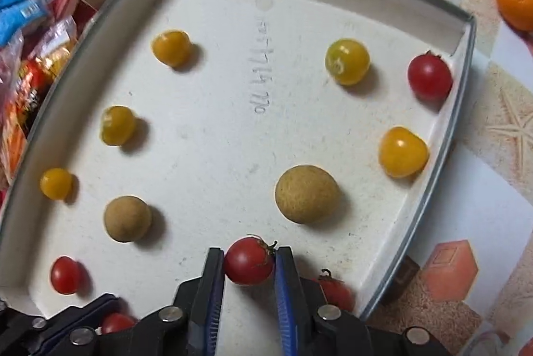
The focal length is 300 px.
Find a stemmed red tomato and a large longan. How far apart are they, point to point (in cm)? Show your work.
Stemmed red tomato: at (249, 260), depth ≈ 11.2 cm
Large longan: at (306, 193), depth ≈ 11.3 cm
Offset in the image plane ≈ 3.4 cm
Depth offset = 11.3 − 11.2 = 0.1 cm
Straight-line distance = √(offset in the image plane² + depth offset²) = √(3.4² + 0.1²) = 3.4 cm
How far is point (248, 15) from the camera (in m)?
0.159
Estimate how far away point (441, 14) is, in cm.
10.1
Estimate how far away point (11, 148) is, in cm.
33.5
